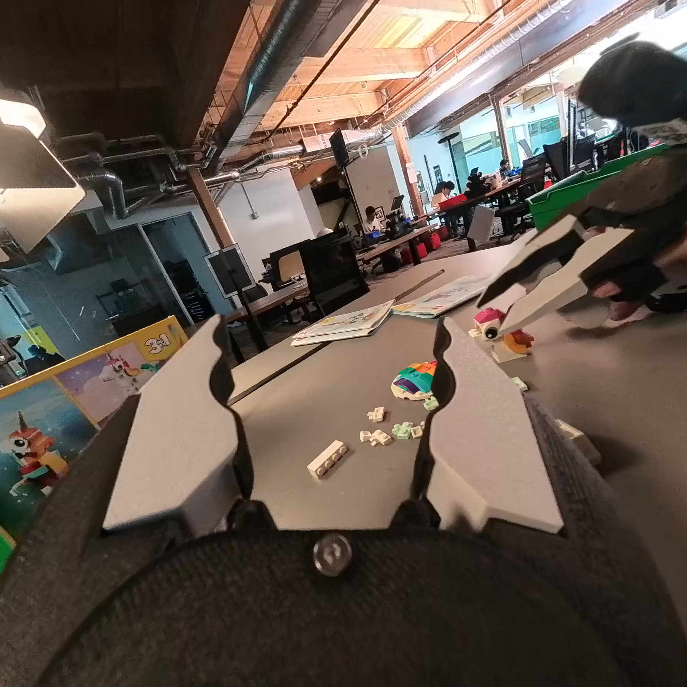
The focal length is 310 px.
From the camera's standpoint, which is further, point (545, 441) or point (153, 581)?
point (545, 441)

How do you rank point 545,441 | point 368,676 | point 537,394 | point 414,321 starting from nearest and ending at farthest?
point 368,676 → point 545,441 → point 537,394 → point 414,321

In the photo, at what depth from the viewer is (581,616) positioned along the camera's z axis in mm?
48

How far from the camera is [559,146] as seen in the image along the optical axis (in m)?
1.808

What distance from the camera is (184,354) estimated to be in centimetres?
10.1

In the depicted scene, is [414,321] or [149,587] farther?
[414,321]

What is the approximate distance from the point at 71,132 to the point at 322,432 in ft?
17.219

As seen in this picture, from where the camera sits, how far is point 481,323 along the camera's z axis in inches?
10.93

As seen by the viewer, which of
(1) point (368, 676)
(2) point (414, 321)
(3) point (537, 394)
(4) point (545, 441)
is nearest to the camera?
(1) point (368, 676)

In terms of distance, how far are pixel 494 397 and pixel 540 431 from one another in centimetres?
1.4

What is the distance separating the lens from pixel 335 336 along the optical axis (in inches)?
20.82

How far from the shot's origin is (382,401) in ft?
0.973

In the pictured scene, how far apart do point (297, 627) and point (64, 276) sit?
655.1 centimetres

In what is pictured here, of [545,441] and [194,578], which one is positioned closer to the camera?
[194,578]

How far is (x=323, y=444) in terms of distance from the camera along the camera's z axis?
0.268m

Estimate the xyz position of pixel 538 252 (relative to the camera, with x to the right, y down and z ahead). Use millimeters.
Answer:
(168, -78, 273)

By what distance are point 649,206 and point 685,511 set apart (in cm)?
18.3

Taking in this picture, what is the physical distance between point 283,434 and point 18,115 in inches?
18.09

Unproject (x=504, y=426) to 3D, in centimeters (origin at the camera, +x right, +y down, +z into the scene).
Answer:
(4.1, 2.1, 7.9)

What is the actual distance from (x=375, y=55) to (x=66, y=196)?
646.3 cm

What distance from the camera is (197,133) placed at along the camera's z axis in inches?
162.86

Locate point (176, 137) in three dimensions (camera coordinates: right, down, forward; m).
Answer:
(-2.309, -2.812, 4.194)

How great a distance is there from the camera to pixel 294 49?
278.9 centimetres
